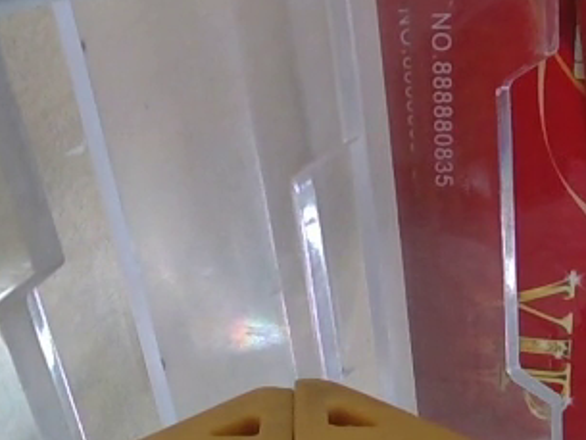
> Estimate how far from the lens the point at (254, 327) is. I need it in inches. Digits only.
5.9
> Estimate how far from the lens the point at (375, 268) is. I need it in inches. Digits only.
6.9
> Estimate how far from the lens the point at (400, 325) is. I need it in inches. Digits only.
5.1
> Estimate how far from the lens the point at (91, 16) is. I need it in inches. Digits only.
4.3
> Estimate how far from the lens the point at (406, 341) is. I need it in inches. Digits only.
5.2
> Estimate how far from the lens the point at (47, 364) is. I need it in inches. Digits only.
4.6
